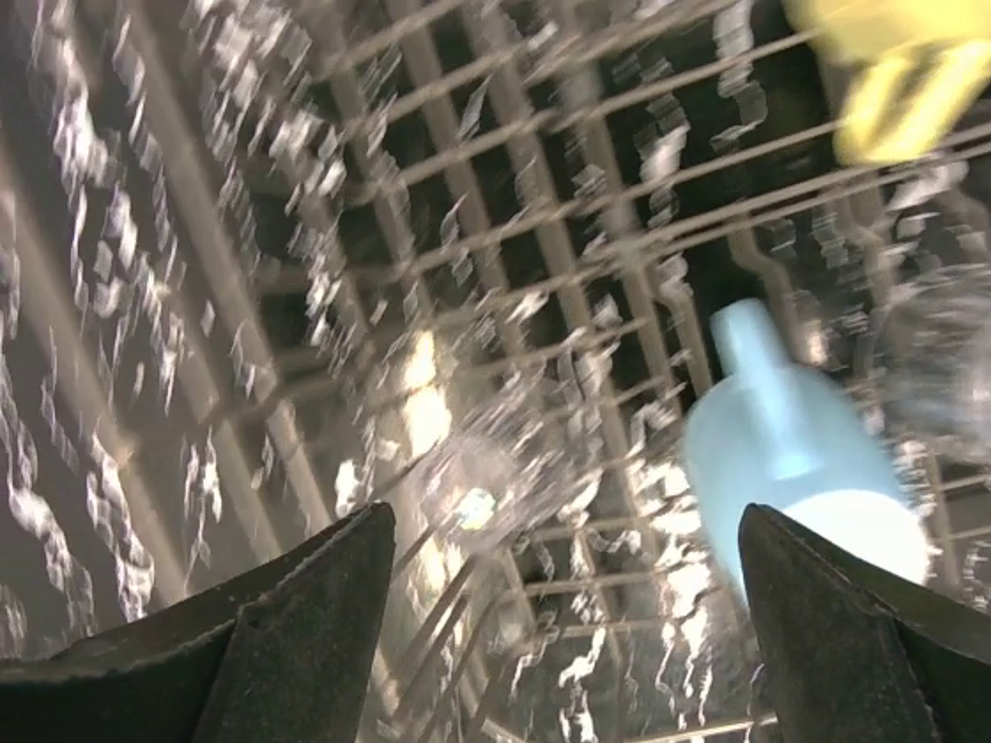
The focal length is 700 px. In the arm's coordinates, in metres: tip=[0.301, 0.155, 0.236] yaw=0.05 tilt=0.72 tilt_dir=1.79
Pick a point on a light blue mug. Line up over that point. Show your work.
Light blue mug: at (775, 437)
Going straight down, the gripper lands at: (633, 400)
Gap right in the picture ~ 0.056 m
Gap up in the picture ~ 0.002 m
Picture right, in the arm's axes = (cos(yaw), sin(yaw)) = (cos(0.05), sin(0.05)) = (0.999, 0.050)
Picture up, in the arm's axes = (-sin(yaw), cos(yaw)) = (-0.050, 0.999)
Move = gap right * picture right + gap up * picture up = 0.056 * (0.999, 0.050) + 0.002 * (-0.050, 0.999) = (0.056, 0.005) m
New position = tip + move = (0.301, 0.155) + (0.056, 0.005) = (0.357, 0.160) m
Distance to move = sqrt(0.056**2 + 0.005**2) = 0.056 m
Lined up before moving (within 0.02 m)? 0.056 >= 0.02, so no
